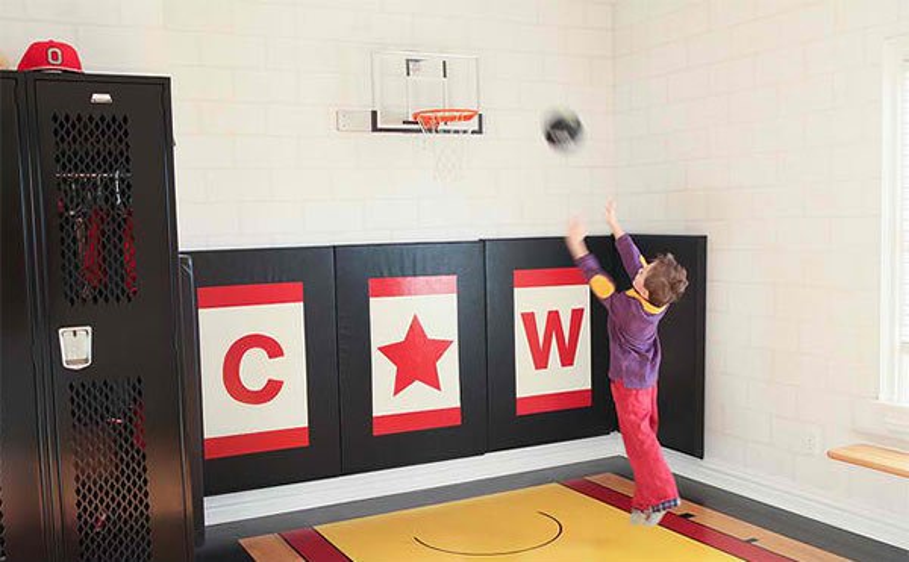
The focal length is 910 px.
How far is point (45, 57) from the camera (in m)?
3.316
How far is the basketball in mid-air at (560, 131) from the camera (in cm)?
586.7
